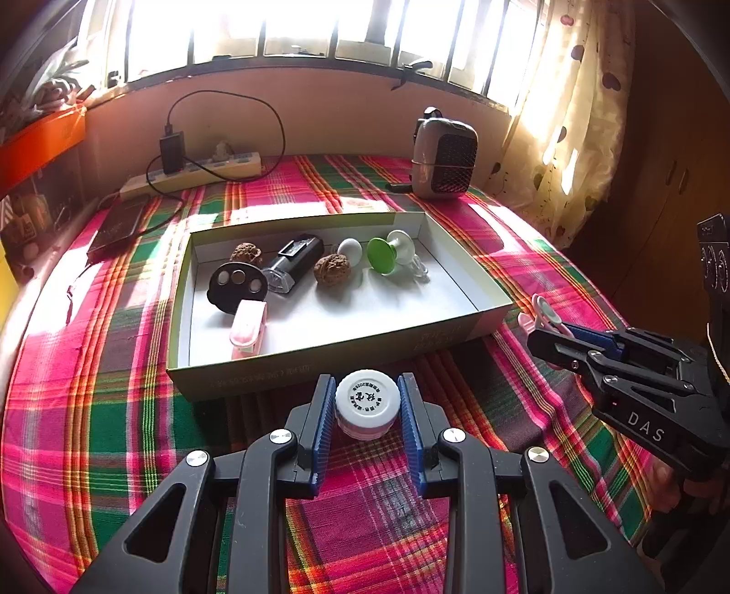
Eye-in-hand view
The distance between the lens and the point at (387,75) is 43.8 centimetres.
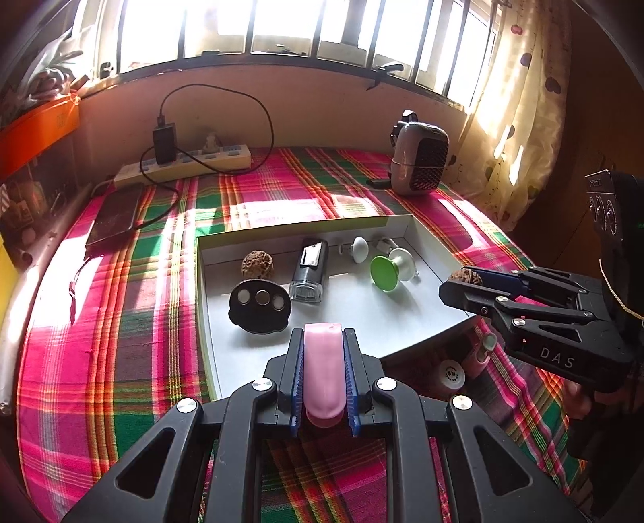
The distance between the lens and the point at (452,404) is 6.2 centimetres.
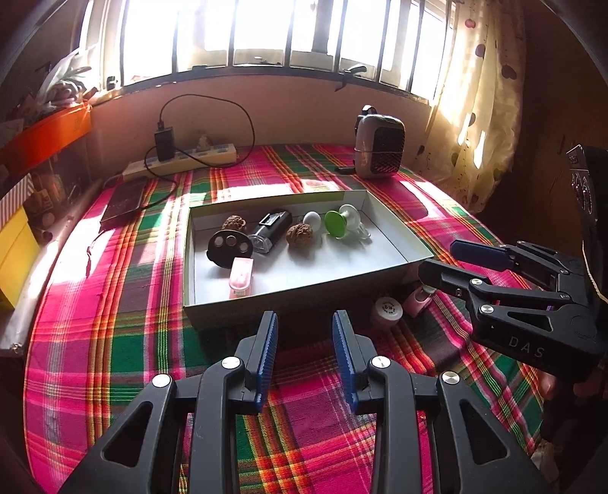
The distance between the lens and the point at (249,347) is 8.9 centimetres.
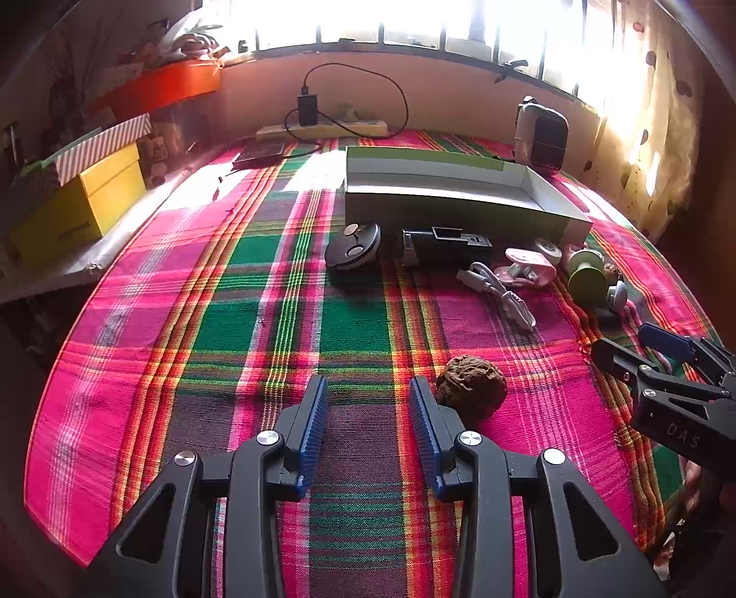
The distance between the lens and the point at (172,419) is 11.1 centimetres.
